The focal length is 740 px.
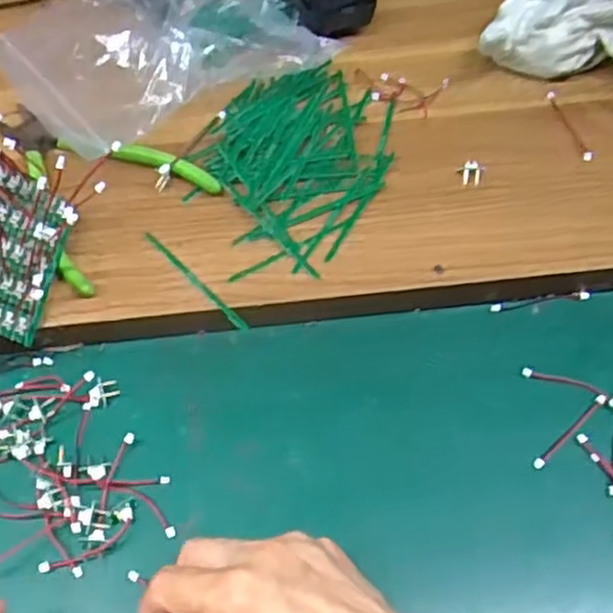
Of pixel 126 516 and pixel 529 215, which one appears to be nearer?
pixel 126 516

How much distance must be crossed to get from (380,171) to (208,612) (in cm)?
27.3

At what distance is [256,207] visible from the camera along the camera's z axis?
1.416 ft

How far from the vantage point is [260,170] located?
442 millimetres

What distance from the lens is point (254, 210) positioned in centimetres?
43.2

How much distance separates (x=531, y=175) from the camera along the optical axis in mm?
454

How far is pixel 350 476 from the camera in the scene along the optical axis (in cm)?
39.1

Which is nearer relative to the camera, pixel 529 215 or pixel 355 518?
pixel 355 518

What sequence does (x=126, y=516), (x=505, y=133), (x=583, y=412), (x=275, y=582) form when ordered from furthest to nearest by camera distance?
(x=505, y=133)
(x=583, y=412)
(x=126, y=516)
(x=275, y=582)

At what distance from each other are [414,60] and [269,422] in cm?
26.2

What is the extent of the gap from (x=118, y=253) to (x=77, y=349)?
6.0 cm

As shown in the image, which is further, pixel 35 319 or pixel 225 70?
pixel 225 70

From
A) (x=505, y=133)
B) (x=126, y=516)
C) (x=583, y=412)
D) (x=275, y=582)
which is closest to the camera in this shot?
(x=275, y=582)

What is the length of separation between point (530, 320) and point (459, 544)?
0.141m

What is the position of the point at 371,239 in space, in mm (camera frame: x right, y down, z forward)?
(37, -38, 430)

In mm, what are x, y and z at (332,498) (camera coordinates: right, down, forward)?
(14, 101, 386)

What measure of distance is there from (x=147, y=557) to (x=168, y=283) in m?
0.148

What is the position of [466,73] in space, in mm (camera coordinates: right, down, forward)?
(104, -152, 496)

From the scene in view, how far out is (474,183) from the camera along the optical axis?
0.451 metres

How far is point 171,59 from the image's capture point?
1.427ft

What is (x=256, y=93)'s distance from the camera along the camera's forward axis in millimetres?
478

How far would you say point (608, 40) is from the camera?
1.551 feet
